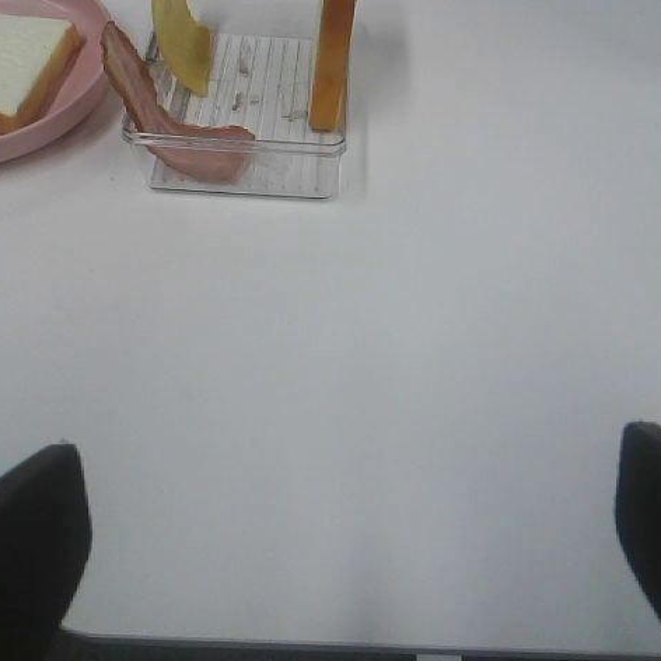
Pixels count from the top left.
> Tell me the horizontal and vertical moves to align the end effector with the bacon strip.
11.9cm left and 4.9cm up
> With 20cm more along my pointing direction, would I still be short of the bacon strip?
Yes
